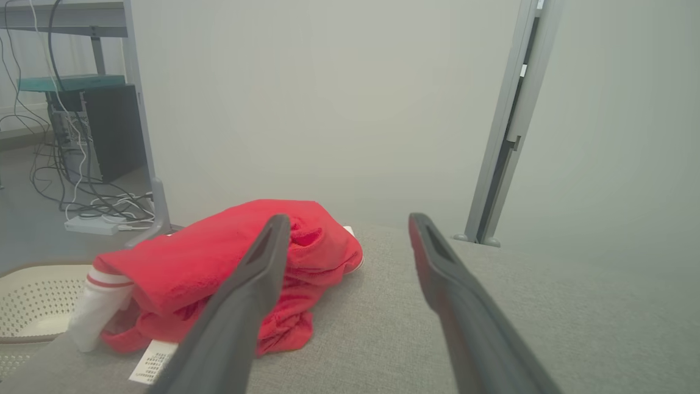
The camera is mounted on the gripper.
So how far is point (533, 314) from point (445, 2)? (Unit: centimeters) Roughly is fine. 60 centimetres
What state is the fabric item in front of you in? It is crumpled in a loose heap.
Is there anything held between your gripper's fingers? No, nothing is held.
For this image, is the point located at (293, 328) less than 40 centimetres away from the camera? Yes
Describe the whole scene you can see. Your two gripper fingers point over a grey surface, where a red garment with some white parts lies on the left. Pale panels stand behind it, with a grey metal post towards the right. In the left background, a dark box with a green item on top sits near tangled cables, and part of a cream perforated basket shows at the left edge.
